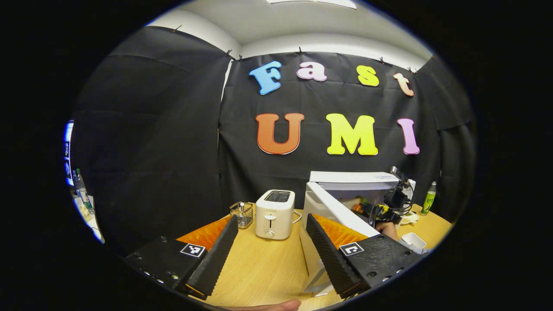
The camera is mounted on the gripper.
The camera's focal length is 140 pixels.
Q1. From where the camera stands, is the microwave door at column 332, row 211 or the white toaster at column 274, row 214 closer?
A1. the microwave door

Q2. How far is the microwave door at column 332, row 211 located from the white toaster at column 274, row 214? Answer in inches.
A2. 9.2 in

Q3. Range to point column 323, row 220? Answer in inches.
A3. 5.0 in

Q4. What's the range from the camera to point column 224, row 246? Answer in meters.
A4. 0.089 m

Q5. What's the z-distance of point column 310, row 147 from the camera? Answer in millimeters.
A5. 770 mm

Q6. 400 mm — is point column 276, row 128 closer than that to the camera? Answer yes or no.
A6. no

